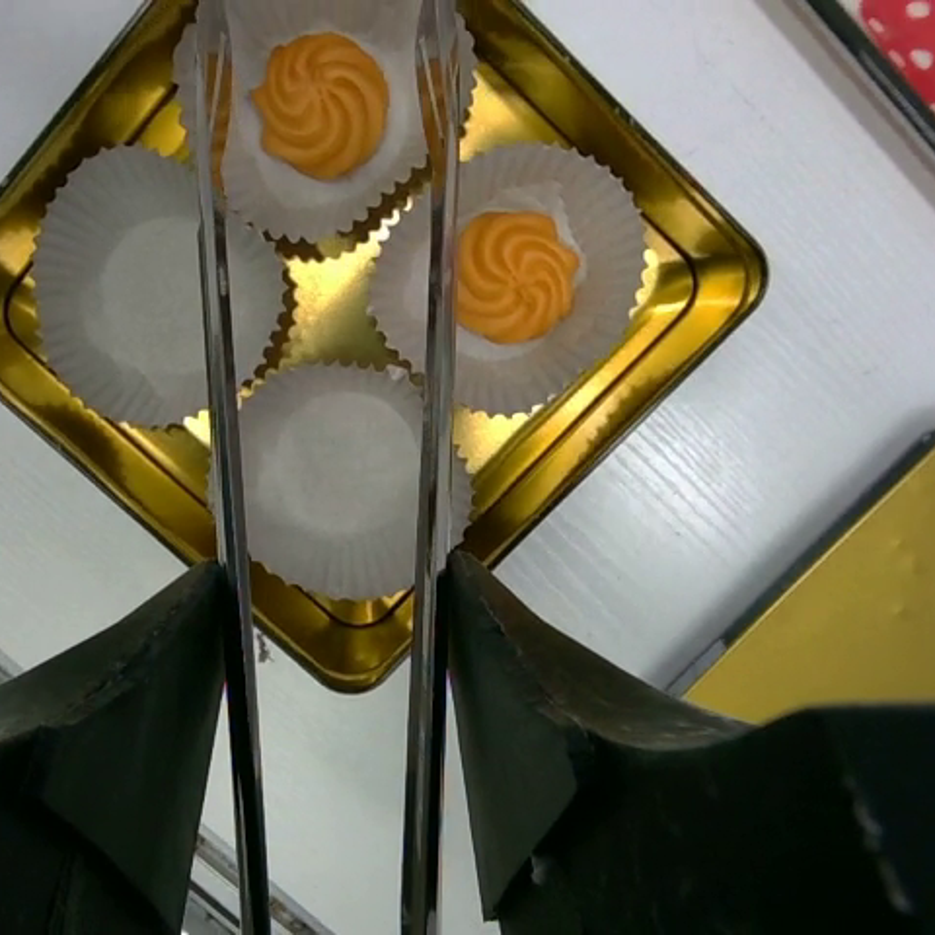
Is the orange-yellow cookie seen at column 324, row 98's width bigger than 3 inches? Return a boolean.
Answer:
False
